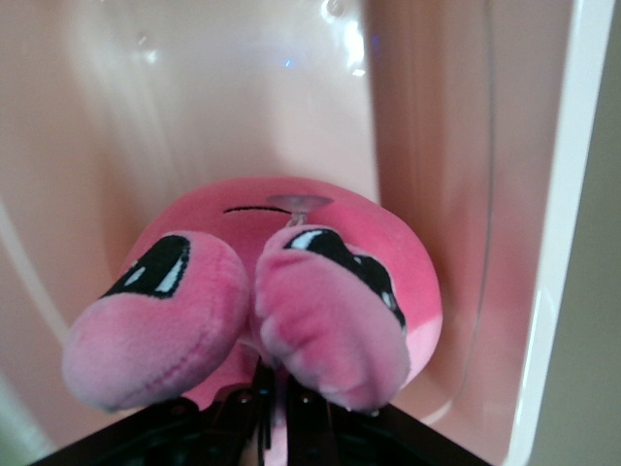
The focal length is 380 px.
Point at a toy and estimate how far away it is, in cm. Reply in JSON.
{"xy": [331, 296], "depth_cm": 9.5}
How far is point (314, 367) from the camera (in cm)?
9.2
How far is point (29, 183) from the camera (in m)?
0.215
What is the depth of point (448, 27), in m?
0.203
